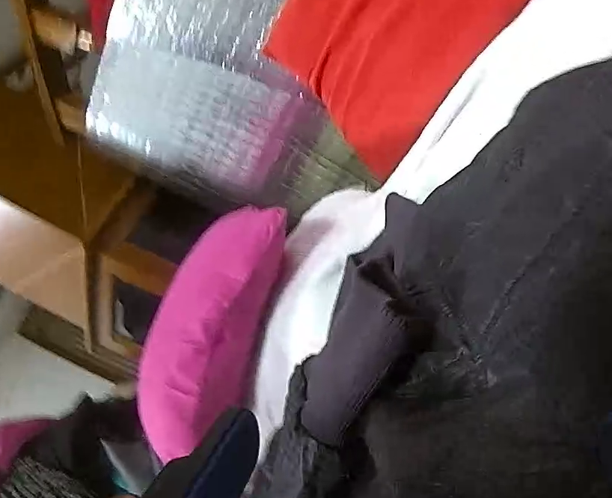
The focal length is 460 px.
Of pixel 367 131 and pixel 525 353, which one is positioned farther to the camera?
pixel 367 131

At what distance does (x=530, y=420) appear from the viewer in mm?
119

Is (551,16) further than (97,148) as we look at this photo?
No

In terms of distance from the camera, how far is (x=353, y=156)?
92.5 centimetres

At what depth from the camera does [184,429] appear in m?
0.53

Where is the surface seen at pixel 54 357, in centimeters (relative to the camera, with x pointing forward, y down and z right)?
(424.7, 104.2, -272.0)

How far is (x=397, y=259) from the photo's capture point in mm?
314

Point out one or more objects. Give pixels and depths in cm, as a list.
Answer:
- black jacket [604, 276]: 11.2 cm

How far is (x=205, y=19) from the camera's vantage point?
2.511 feet

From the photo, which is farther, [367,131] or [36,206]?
[36,206]

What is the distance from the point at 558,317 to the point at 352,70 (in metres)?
0.56

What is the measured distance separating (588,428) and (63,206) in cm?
109.9

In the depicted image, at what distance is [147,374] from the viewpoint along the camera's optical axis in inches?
23.59

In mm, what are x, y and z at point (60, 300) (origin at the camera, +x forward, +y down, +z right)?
(1126, 123, -685)

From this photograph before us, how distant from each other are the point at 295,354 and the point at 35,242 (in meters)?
0.83

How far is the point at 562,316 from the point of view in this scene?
0.399 ft

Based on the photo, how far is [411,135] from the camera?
0.54 m

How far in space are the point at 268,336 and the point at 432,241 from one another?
333 mm
